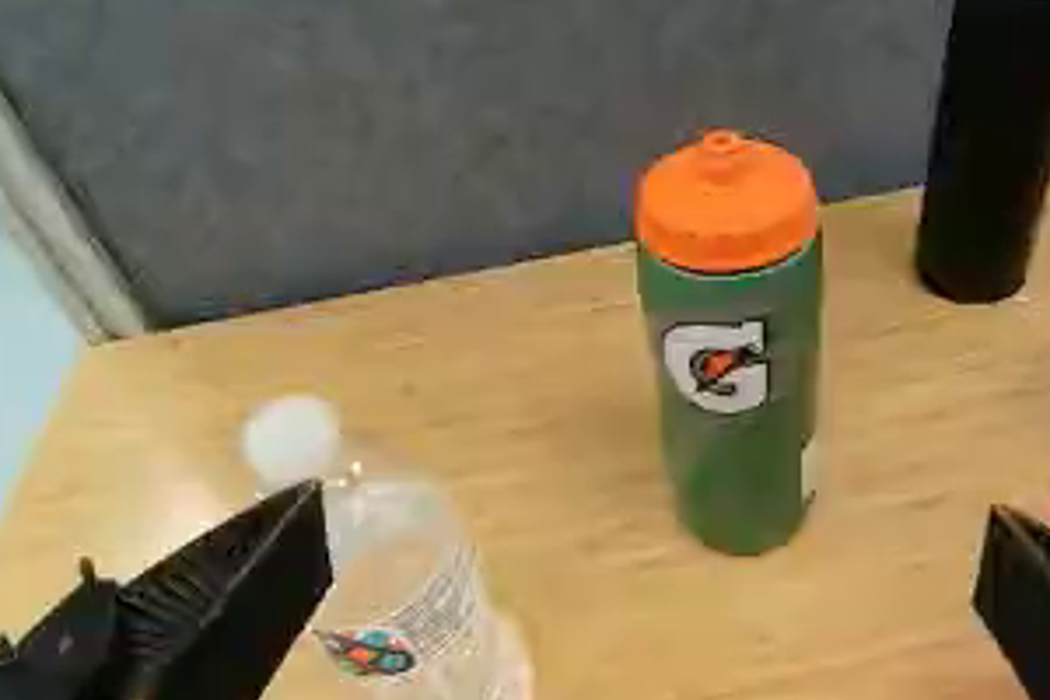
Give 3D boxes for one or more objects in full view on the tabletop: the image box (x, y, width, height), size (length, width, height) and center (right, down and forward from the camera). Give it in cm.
- green bottle: [637, 130, 185, 423]; [6.7, 4.5, 21.0]; [9.1, 1.7, 35.6] cm

